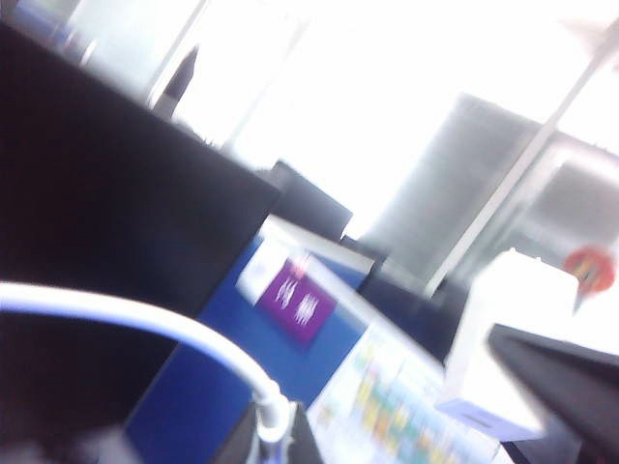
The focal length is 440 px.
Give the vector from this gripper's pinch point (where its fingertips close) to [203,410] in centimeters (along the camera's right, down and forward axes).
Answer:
(-18.7, 26.6, 66.2)

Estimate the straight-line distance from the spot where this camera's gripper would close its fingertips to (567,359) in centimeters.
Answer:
11.7

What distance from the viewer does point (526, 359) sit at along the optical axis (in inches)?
6.30

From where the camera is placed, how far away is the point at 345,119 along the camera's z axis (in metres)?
2.131

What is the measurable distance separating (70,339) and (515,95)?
190.5cm

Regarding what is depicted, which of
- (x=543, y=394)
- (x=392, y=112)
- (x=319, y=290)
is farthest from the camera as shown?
(x=392, y=112)

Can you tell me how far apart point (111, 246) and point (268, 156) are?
196.9cm

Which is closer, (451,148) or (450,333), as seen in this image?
(450,333)

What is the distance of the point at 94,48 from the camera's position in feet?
10.707

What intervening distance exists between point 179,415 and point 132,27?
3.116 metres

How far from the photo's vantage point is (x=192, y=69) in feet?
9.486

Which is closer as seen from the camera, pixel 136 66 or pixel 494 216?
pixel 494 216

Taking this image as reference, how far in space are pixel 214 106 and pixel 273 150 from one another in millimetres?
700

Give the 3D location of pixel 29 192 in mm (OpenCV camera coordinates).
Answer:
(-202, -28, 309)

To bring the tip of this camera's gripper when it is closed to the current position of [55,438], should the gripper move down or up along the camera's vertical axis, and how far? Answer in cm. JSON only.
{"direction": "down", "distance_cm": 18.5}

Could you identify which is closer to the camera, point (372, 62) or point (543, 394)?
point (543, 394)

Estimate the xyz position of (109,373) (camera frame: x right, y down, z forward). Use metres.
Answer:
(-0.226, 0.153, 0.481)

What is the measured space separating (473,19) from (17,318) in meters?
2.161

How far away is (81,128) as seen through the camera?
310mm

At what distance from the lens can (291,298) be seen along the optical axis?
0.707 metres

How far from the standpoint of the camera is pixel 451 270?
176.1 cm

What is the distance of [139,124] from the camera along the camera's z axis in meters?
0.339

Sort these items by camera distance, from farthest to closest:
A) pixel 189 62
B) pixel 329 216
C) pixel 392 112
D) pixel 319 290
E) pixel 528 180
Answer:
pixel 189 62
pixel 392 112
pixel 528 180
pixel 329 216
pixel 319 290

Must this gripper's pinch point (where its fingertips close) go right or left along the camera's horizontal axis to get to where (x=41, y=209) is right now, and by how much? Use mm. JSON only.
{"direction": "left", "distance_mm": 192}

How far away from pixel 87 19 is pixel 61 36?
241 mm

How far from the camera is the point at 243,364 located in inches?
3.77

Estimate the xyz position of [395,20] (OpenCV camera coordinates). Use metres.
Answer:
(0.383, -1.056, 2.191)
